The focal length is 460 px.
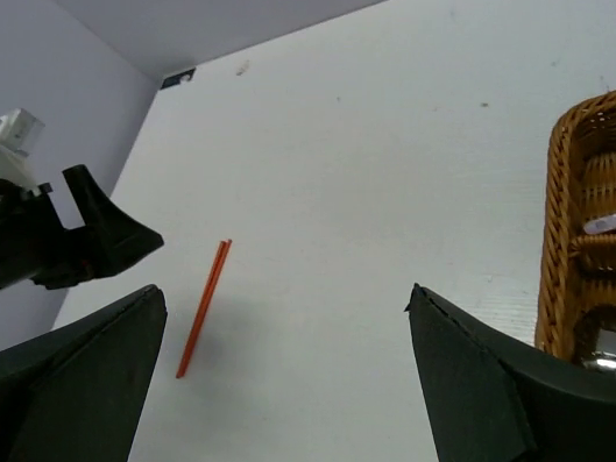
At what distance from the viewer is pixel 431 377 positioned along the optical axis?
0.126 metres

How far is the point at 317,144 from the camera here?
0.607 metres

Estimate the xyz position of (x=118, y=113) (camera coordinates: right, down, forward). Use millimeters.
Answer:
(-395, -245, 951)

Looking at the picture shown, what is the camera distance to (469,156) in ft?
1.526

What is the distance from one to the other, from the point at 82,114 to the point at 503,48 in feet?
2.504

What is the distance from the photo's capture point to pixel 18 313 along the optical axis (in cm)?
80.0

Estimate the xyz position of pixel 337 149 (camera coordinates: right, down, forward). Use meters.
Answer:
(0.037, -0.103, 0.582)

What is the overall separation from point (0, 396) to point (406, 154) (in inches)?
19.07

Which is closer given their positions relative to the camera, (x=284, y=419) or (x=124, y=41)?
(x=284, y=419)

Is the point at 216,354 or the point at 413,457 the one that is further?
the point at 216,354

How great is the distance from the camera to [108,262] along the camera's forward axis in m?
0.398

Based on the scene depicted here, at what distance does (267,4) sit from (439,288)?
0.546 metres

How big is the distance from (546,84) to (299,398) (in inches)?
15.63

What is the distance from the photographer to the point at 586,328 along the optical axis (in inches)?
12.84

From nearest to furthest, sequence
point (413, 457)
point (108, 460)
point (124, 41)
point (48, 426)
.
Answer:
point (48, 426) < point (108, 460) < point (413, 457) < point (124, 41)

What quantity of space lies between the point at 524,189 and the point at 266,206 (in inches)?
12.64

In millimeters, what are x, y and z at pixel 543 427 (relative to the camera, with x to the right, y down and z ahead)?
(35, 30, 67)

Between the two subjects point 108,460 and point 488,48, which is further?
point 488,48

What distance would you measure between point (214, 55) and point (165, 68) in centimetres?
14.7

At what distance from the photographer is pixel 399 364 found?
16.14 inches

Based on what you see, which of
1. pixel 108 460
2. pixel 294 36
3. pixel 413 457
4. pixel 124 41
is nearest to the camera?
pixel 108 460

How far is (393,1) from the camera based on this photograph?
646 mm

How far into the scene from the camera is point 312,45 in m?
0.713
